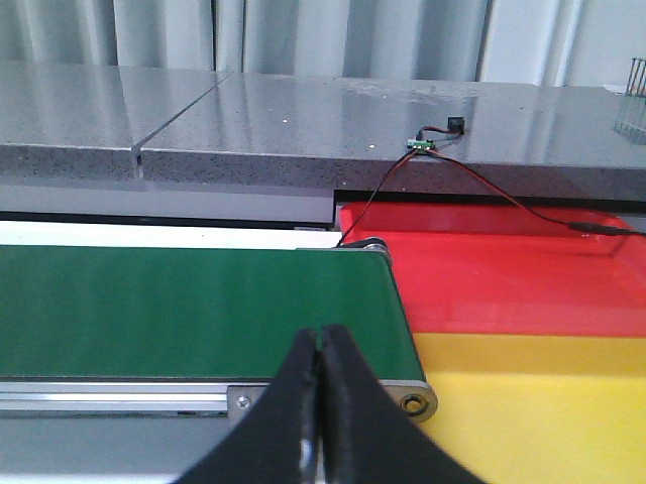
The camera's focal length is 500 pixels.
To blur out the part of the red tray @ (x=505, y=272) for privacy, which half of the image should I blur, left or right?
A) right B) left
A) right
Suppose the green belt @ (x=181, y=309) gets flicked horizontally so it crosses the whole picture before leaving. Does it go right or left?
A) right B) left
A) right
